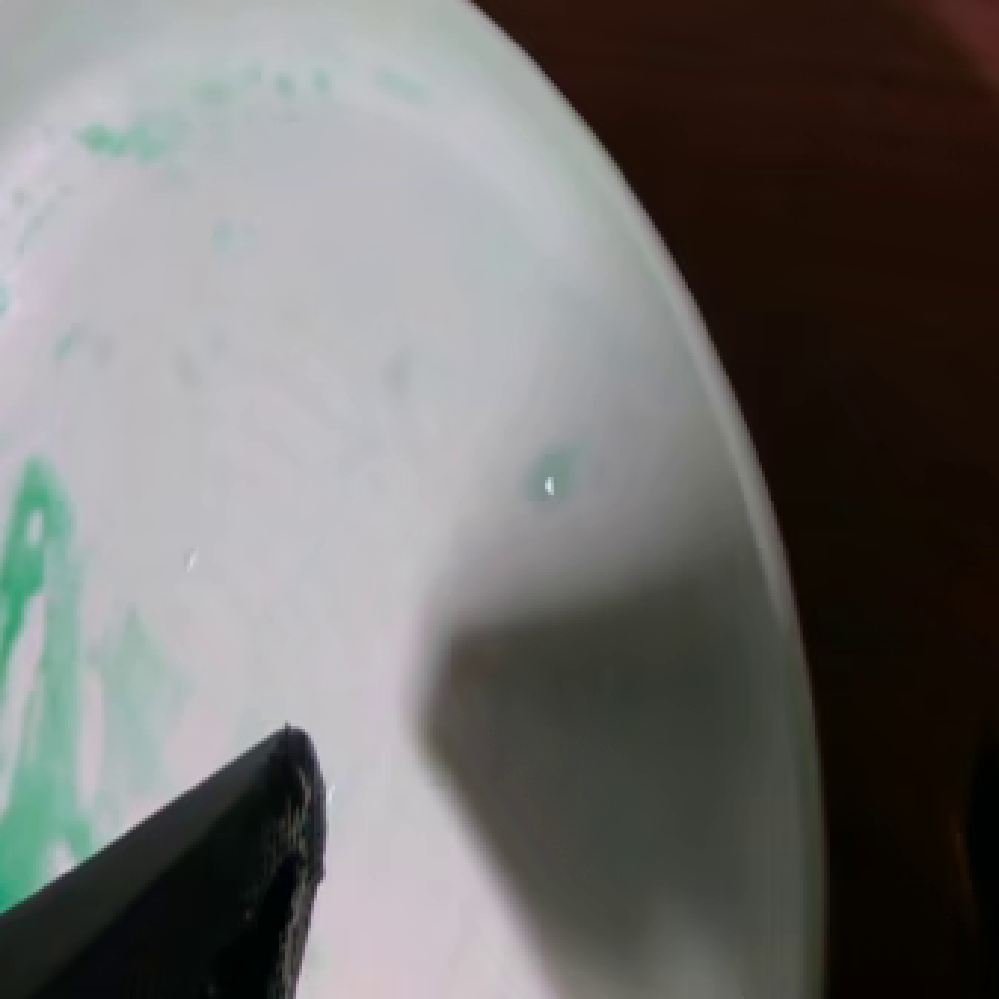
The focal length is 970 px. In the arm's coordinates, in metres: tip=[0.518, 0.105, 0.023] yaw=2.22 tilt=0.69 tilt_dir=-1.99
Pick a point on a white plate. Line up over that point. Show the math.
White plate: at (235, 437)
Where the gripper would land: (694, 782)
Error right in the picture ≈ -0.074 m
Error up in the picture ≈ 0.046 m
Picture right, in the arm's axes = (cos(yaw), sin(yaw)) = (cos(2.22), sin(2.22)) = (-0.605, 0.797)
Picture up, in the arm's axes = (-sin(yaw), cos(yaw)) = (-0.797, -0.605)
Move = error right * picture right + error up * picture up = -0.074 * (-0.605, 0.797) + 0.046 * (-0.797, -0.605) = (0.008, -0.087) m
Target = tip + move = (0.518, 0.105) + (0.008, -0.087) = (0.526, 0.018) m
Distance to move = sqrt(0.008^2 + (-0.087)^2) = 0.087 m
Already lined up (within 0.02 m)? 0.087 >= 0.02, so no
